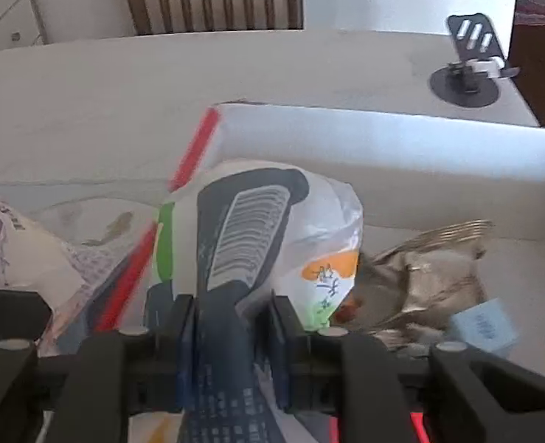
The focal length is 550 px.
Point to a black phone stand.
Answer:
(467,73)

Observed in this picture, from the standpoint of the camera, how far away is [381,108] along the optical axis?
22.28 inches

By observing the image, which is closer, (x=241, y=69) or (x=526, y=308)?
(x=526, y=308)

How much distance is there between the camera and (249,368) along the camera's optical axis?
111 mm

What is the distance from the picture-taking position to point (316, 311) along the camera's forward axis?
5.33 inches

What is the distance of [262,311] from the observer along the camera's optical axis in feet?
0.393

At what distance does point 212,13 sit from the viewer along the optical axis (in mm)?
1326

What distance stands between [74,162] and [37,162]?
47 millimetres

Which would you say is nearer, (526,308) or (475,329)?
(475,329)

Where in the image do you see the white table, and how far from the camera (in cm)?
(98, 95), 62.9 cm

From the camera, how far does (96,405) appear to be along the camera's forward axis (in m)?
0.068

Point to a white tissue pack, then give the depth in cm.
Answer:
(254, 229), 13.1 cm

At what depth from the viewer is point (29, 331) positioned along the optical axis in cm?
15.4

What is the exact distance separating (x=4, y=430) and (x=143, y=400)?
0.030 meters

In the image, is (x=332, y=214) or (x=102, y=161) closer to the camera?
(x=332, y=214)

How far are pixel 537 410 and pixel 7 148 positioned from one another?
0.614 m

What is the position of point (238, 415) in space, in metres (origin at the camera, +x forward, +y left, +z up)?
(0.104, 0.006, -0.038)

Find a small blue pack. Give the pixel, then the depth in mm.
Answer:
(481, 327), 288 mm

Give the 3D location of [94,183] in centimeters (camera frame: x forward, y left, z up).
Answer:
(51.6, 17.4, 3.6)

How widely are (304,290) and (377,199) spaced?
30.6 centimetres

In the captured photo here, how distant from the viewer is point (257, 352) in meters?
0.115
